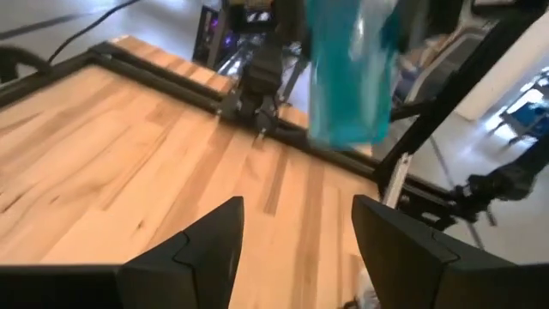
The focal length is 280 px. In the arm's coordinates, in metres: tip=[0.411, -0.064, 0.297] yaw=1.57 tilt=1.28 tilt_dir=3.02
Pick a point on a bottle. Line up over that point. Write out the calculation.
Bottle: at (351, 72)
Spot straight below the gripper: below the image
Offset right in the image ≈ 0.002 m
Offset up in the image ≈ 0.029 m
Image right, in the arm's axes = (cos(yaw), sin(yaw)) = (cos(1.57), sin(1.57)) = (0.001, 1.000)
Image up, in the arm's axes = (-sin(yaw), cos(yaw)) = (-1.000, 0.001)
Move = offset right × image right + offset up × image up = 0.002 × (0.001, 1.000) + 0.029 × (-1.000, 0.001) = (-0.029, 0.002) m
New position = tip + move = (0.411, -0.064) + (-0.029, 0.002) = (0.382, -0.062) m
Length of the move = √((-0.029)² + 0.002²) = 0.029 m
Lined up before moving (within 0.02 m)? 0.029 ≥ 0.02, so no
